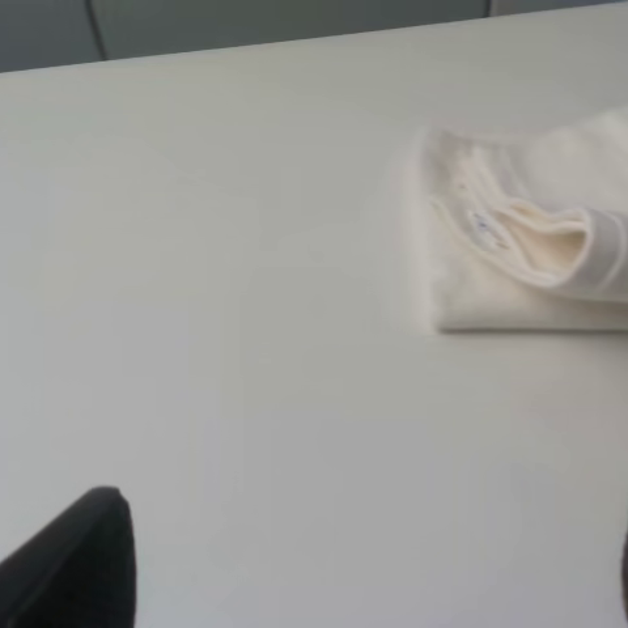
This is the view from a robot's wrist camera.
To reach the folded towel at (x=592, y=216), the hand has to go right.
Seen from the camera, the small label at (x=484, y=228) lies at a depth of 19.4 inches.
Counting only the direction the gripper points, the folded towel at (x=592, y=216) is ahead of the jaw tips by 11.7 inches.
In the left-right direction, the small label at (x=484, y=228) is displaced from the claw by 3.3 inches right.
